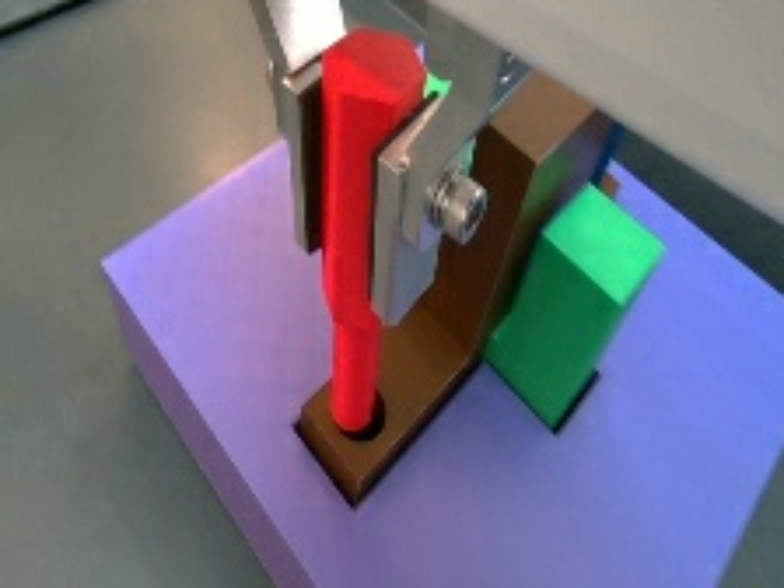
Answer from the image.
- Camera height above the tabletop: 230mm
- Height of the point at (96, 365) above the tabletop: 0mm
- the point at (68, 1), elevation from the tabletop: 0mm
